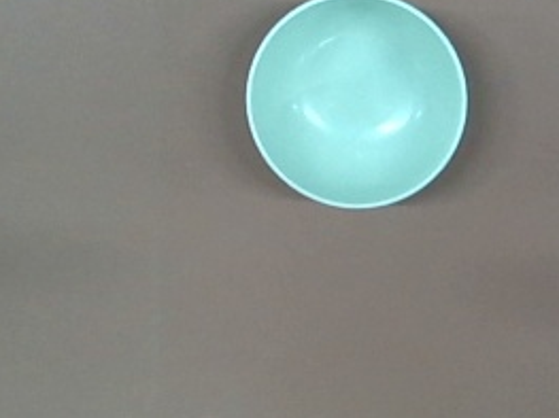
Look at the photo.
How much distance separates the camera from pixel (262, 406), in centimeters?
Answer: Approx. 63.8 cm
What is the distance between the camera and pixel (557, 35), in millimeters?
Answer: Approx. 525 mm
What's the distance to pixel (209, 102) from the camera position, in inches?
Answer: Approx. 22.5 in
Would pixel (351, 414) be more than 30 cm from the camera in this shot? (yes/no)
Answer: Yes
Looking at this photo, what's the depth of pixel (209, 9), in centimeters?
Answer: Approx. 55.3 cm
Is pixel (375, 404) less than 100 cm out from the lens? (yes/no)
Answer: Yes
